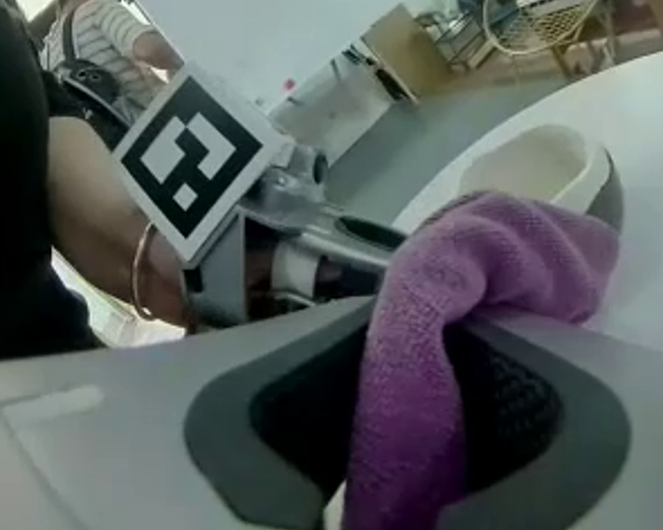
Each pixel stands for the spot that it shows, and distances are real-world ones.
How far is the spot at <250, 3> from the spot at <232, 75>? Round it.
Approximately 0.7 m
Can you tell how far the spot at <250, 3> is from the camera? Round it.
Approximately 2.4 m
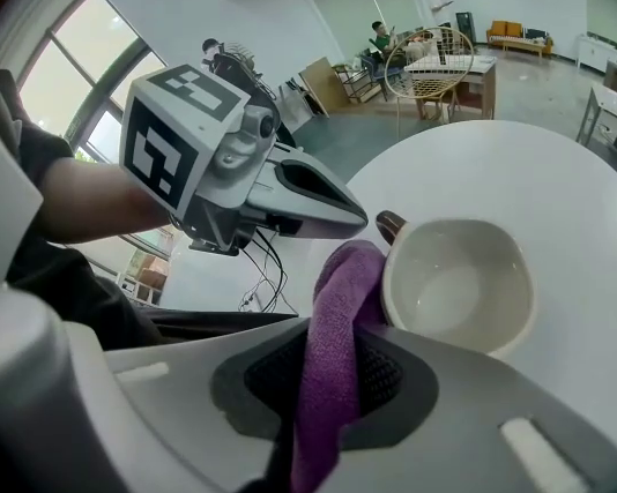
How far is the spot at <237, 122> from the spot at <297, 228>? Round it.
Approximately 0.1 m
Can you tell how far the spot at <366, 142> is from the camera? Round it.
Approximately 1.3 m
